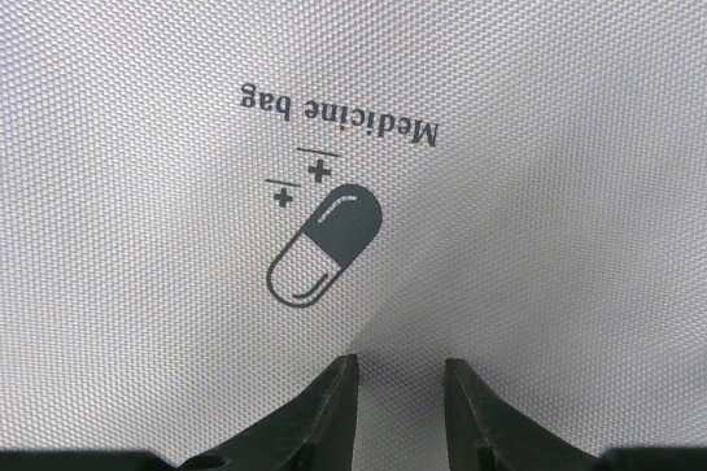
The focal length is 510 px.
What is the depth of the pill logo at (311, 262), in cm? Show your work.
Actual size ≈ 3.9 cm
Edge pixels: (279, 300), (371, 193)
Size in the image = √((371 − 279)² + (300 − 193)²) = 141 px
Depth = focal length × actual size ÷ size in the image = 510 × 3.9 ÷ 141 = 14.1 cm
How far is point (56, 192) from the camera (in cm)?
13.5
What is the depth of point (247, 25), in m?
0.130
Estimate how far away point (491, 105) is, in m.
0.137
